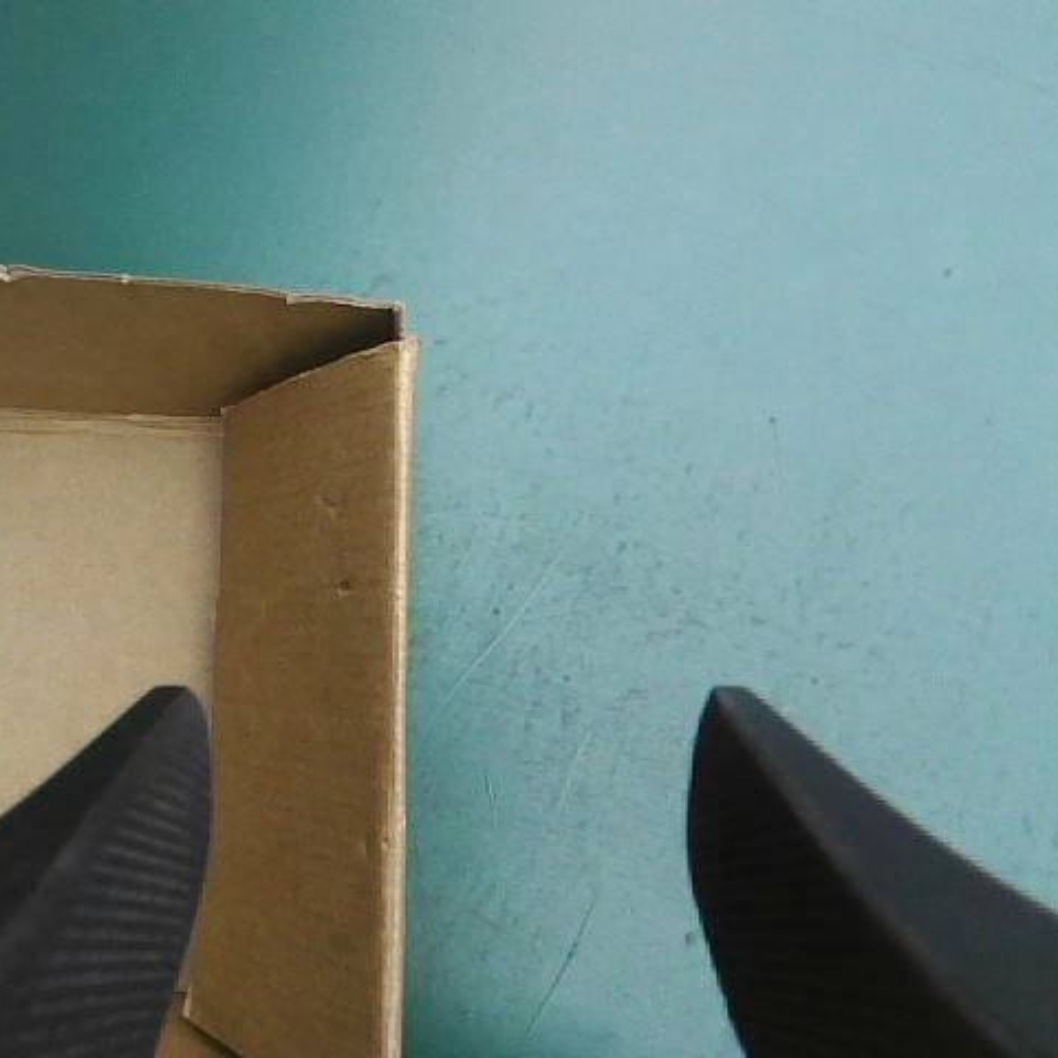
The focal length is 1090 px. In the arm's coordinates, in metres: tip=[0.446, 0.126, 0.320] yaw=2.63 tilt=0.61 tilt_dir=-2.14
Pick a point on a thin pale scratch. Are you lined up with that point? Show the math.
Thin pale scratch: pixel (571, 957)
Spot straight below the gripper: (403, 752)
Error right in the image ≈ 0.053 m
Error up in the image ≈ -0.060 m
Image right, in the arm's axes = (cos(yaw), sin(yaw)) = (cos(2.63), sin(2.63)) = (-0.872, 0.490)
Image up, in the arm's axes = (-sin(yaw), cos(yaw)) = (-0.490, -0.872)
Move = error right × image right + error up × image up = 0.053 × (-0.872, 0.490) + (-0.060) × (-0.490, -0.872) = (-0.017, 0.078) m
Target = tip + move = (0.446, 0.126) + (-0.017, 0.078) = (0.429, 0.204) m
Distance to move = √((-0.017)² + 0.078²) = 0.080 m
Lined up (within 0.02 m)? 0.080 ≥ 0.02, so no
